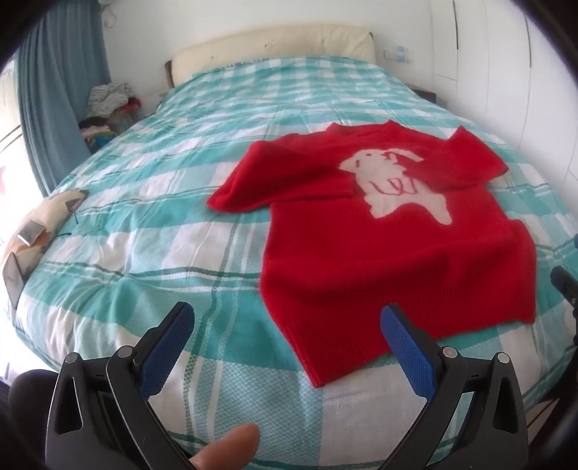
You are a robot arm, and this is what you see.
the surface at (315, 145) vs the surface at (207, 139) farther: the surface at (207, 139)
direct distance the surface at (378, 338)–the surface at (207, 139): 21.4 inches
est. distance the surface at (242, 342) to the surface at (335, 424): 3.5 inches
spatial distance the surface at (153, 147) to the surface at (315, 145): 20.2 inches
camera-to-surface at (378, 338) distance: 5.5 inches
depth of the surface at (153, 147): 22.3 inches
the surface at (188, 149) camera depth: 18.6 inches
sensor-to-surface at (335, 424) distance: 4.0 inches
